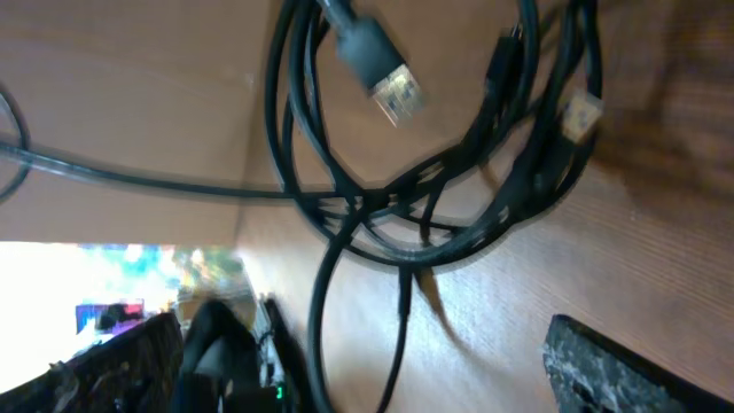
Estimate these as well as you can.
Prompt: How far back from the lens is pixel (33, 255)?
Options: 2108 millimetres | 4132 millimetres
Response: 2108 millimetres

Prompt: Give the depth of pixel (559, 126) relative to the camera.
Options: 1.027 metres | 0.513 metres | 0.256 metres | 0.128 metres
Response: 0.128 metres

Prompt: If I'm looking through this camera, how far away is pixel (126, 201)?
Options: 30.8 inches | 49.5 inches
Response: 30.8 inches

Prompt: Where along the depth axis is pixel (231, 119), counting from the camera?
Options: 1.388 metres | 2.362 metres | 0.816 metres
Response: 0.816 metres

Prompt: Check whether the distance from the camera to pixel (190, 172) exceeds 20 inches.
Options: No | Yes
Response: Yes

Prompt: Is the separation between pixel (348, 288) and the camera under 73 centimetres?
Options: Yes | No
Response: Yes

